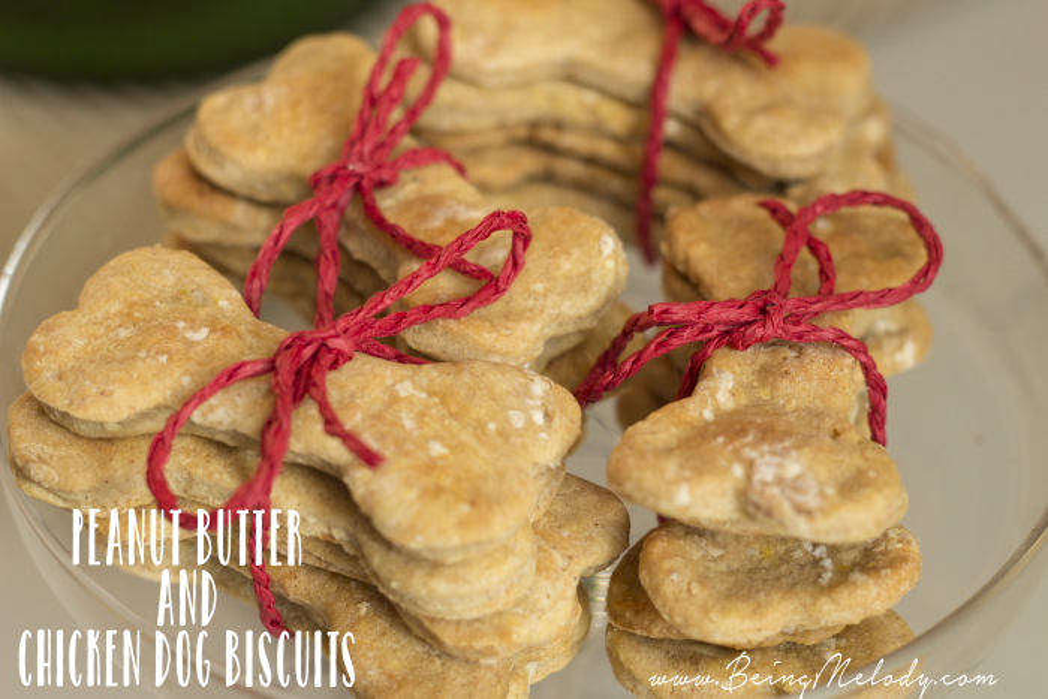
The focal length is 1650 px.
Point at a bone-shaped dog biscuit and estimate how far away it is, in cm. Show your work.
Position in the image: (360, 551)
Edges: (14, 448), (575, 587)
Apparent size = √((575 − 14)² + (587 − 448)²) = 578 px
Physical size ≈ 8.5 cm
Depth = focal length × physical size ÷ apparent size = 1650 × 8.5 ÷ 578 = 24.3 cm
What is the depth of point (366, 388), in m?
0.240
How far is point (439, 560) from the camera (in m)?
0.227
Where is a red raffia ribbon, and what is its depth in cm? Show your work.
Position in the image: (313, 370)
Edges: (166, 514), (517, 211)
Apparent size = √((517 − 166)² + (514 − 211)²) = 464 px
Physical size ≈ 6.7 cm
Depth = focal length × physical size ÷ apparent size = 1650 × 6.7 ÷ 464 = 23.8 cm
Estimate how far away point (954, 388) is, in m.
0.314
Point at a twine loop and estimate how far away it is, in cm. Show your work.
Position in the image: (773, 309)
Edges: (575, 392), (940, 249)
Apparent size = √((940 − 575)² + (392 − 249)²) = 392 px
Physical size ≈ 6.1 cm
Depth = focal length × physical size ÷ apparent size = 1650 × 6.1 ÷ 392 = 25.7 cm
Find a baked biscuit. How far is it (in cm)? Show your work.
Position in the image: (382, 401)
Edges: (41, 325), (539, 478)
Apparent size = √((539 − 41)² + (478 − 325)²) = 521 px
Physical size ≈ 7.6 cm
Depth = focal length × physical size ÷ apparent size = 1650 × 7.6 ÷ 521 = 24.1 cm
